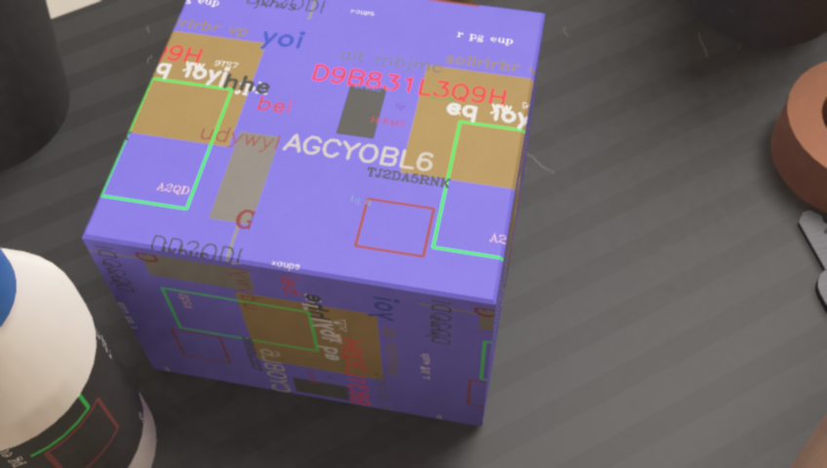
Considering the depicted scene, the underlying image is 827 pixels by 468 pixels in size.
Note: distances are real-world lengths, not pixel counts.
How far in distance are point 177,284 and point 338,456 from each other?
0.072m

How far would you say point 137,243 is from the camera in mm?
234

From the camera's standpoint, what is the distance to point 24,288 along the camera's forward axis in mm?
214

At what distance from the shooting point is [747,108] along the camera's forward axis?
348 mm

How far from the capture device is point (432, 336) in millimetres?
244

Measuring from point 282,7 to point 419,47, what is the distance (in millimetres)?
41

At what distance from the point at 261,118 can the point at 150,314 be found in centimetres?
6.0

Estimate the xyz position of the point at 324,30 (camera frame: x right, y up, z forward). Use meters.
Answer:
(-0.024, 0.055, 0.270)

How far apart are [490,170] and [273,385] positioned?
3.78 inches

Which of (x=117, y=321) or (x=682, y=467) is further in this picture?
(x=117, y=321)

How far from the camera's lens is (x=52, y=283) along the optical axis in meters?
0.225

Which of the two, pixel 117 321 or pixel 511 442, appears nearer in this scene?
pixel 511 442

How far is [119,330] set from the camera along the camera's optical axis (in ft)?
1.001

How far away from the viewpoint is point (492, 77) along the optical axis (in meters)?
0.260

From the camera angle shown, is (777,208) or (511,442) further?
(777,208)

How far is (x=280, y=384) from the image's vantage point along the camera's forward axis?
0.946 feet

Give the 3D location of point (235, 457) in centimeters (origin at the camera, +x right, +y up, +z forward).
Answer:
(-5.0, -6.3, 28.3)
